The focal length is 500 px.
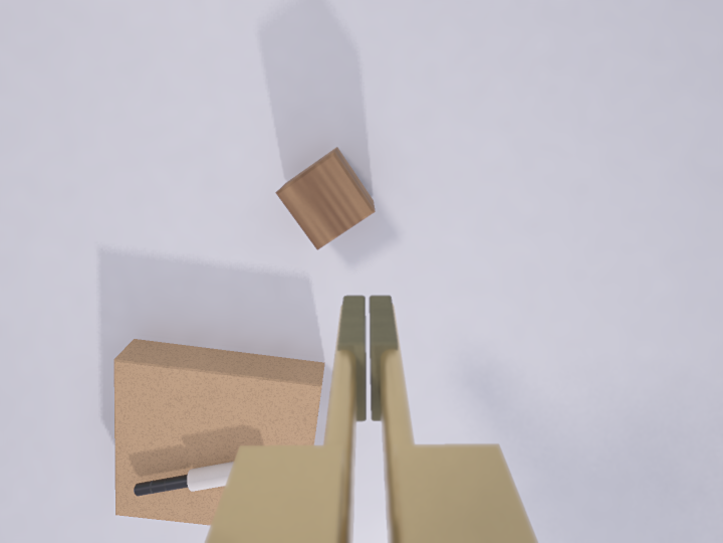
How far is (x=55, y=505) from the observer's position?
11.77 inches

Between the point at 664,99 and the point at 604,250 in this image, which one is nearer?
the point at 664,99

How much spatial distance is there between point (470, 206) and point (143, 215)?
16.0cm

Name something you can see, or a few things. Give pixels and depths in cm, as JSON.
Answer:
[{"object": "box", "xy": [202, 418], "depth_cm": 25.3}, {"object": "block", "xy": [326, 198], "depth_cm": 21.3}, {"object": "plug", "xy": [189, 480], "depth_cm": 25.3}]

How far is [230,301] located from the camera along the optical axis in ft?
0.853

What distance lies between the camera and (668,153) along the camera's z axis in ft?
0.780

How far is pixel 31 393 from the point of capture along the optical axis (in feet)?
0.906

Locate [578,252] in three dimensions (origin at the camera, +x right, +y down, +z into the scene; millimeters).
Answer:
(109, -9, 252)

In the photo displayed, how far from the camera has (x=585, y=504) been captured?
0.300 meters

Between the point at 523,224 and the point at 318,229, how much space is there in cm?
10.3

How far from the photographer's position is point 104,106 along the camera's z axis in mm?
231

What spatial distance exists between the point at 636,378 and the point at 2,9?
1.163 ft

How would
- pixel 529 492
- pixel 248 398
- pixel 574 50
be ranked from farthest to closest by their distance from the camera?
pixel 529 492, pixel 248 398, pixel 574 50

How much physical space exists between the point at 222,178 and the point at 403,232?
0.091 meters

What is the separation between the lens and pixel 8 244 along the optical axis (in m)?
0.250

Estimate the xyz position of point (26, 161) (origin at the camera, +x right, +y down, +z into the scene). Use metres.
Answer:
(-0.158, -0.052, 0.238)

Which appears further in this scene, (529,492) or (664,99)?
(529,492)

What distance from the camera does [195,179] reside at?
24.1cm
